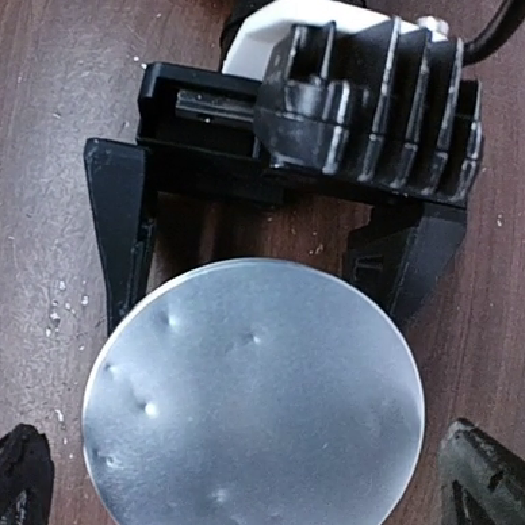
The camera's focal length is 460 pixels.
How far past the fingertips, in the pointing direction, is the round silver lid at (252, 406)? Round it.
0.01 m.
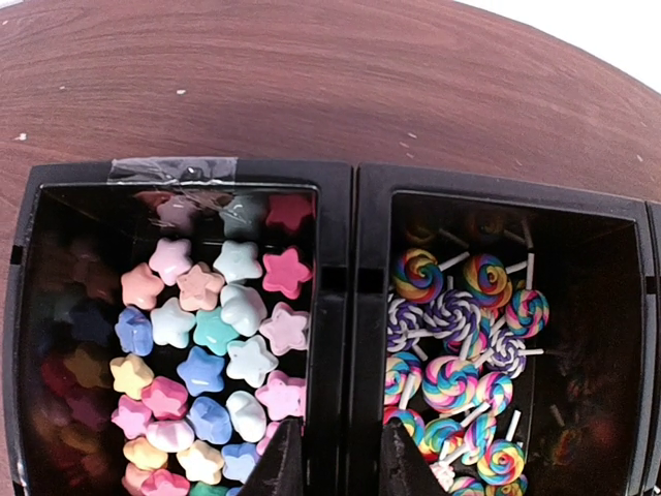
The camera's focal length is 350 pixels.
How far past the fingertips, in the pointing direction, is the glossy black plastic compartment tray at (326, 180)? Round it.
0.04 m.
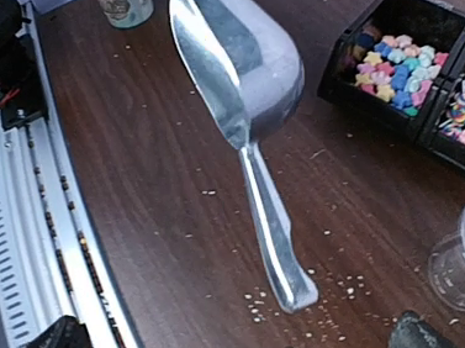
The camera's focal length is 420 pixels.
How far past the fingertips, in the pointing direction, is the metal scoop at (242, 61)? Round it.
0.08 m.
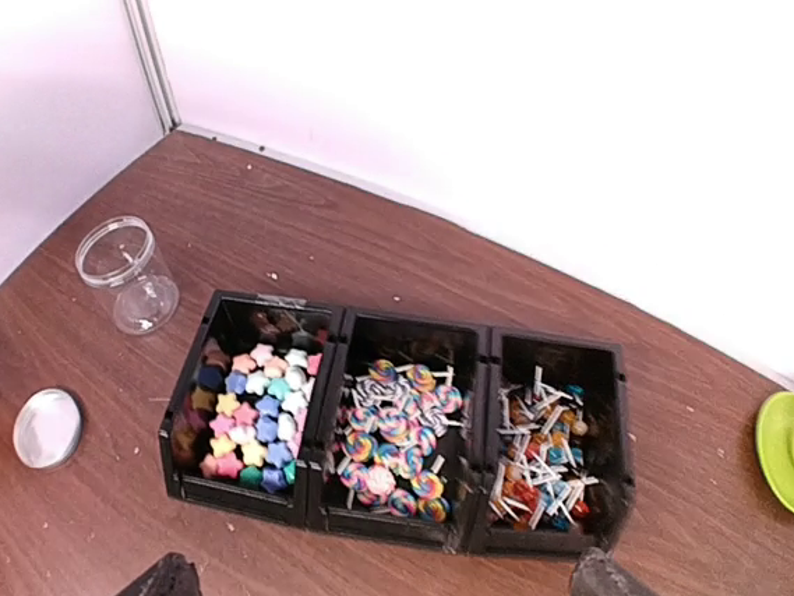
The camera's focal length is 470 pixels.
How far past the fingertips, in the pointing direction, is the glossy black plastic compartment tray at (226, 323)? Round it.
0.32 m.
